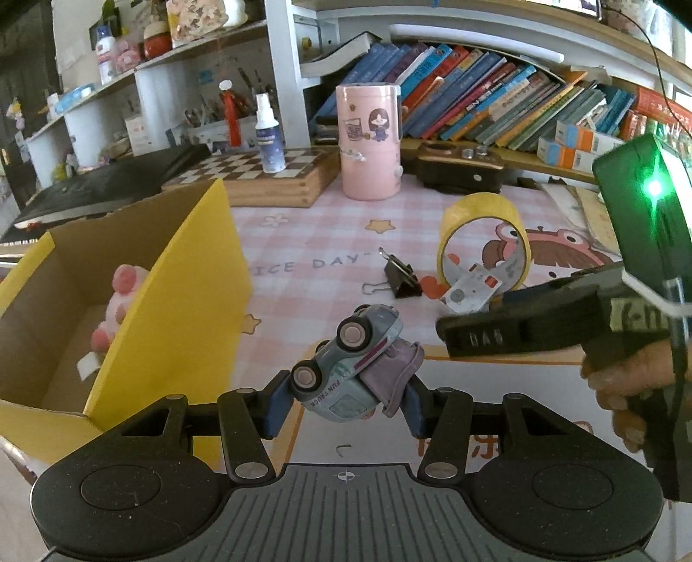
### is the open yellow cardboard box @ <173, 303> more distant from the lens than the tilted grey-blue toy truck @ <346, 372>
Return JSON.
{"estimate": true}

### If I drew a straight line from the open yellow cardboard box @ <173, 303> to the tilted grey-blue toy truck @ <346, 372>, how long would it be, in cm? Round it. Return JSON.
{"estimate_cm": 10}

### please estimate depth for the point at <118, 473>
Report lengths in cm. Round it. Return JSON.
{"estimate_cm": 5}

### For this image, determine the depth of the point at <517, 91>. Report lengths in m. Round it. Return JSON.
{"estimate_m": 0.42}

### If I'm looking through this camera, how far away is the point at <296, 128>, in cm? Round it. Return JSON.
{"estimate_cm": 50}

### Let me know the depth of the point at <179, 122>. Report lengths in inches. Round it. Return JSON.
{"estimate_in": 26}

